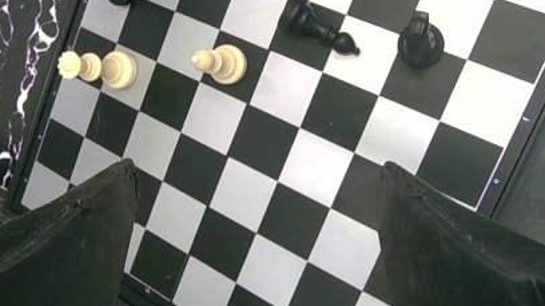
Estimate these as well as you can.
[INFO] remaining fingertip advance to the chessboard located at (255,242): 0.07 m.
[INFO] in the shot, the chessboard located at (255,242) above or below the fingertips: Below.
